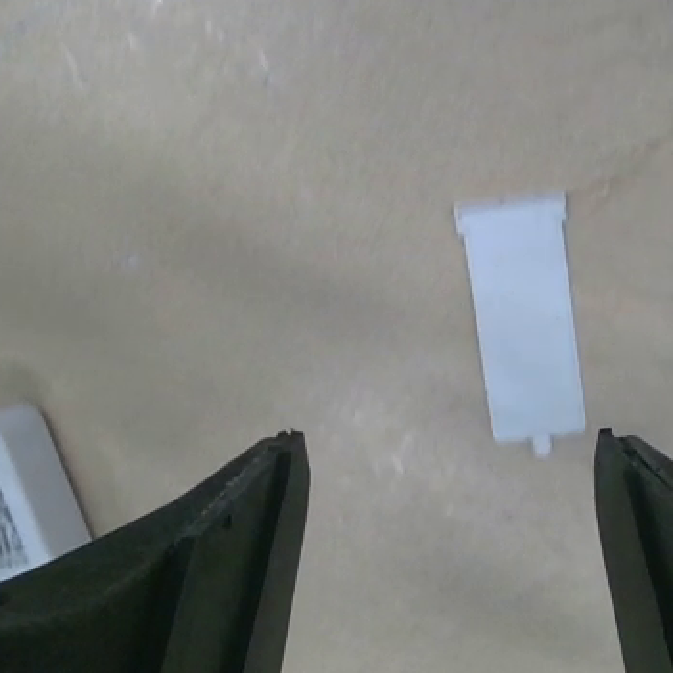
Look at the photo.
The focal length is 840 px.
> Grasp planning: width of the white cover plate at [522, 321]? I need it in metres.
0.024 m
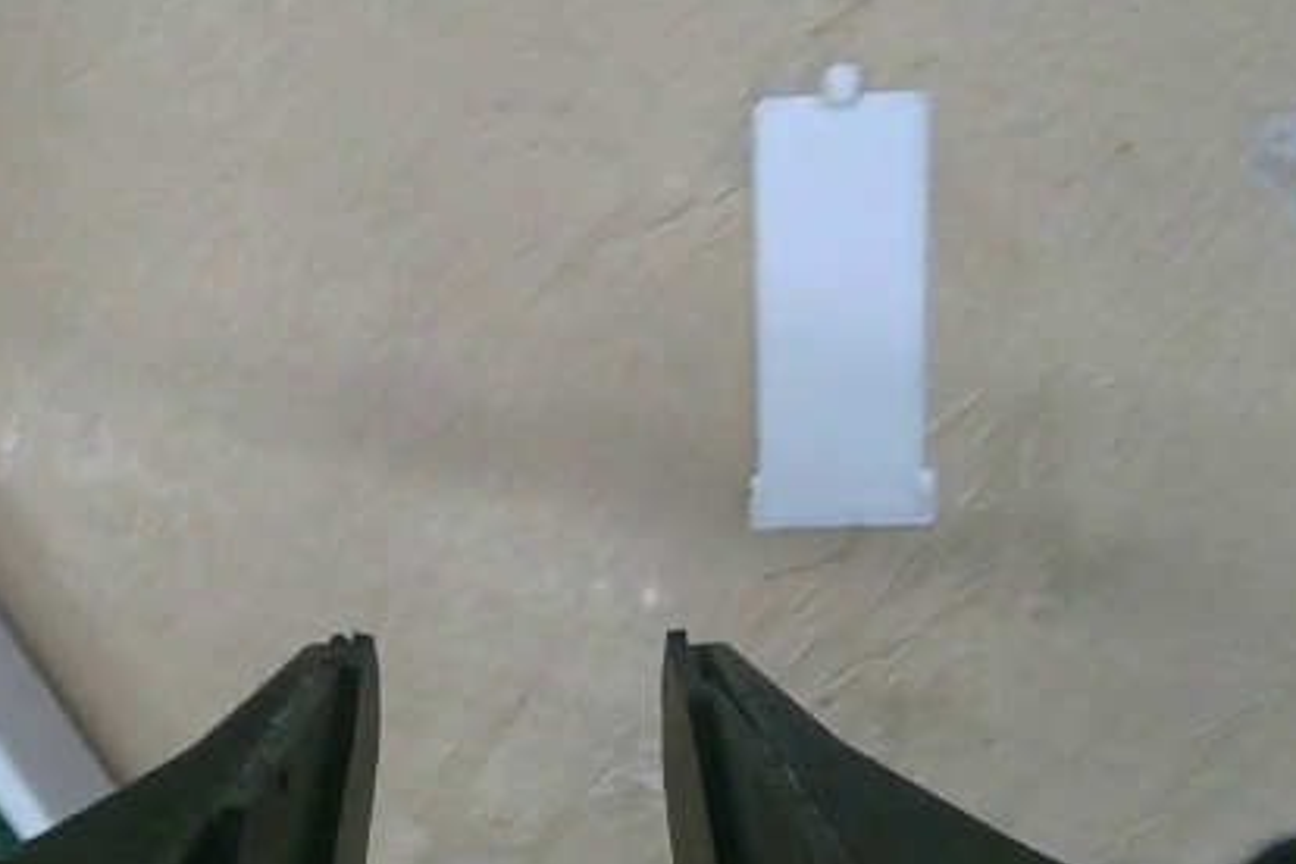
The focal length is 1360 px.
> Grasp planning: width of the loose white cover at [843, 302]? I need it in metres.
0.024 m
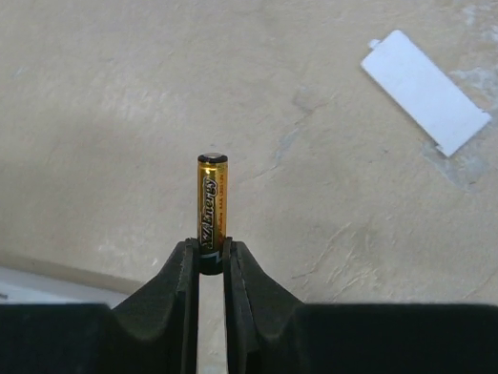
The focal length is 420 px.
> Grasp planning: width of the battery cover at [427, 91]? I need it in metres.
0.024 m
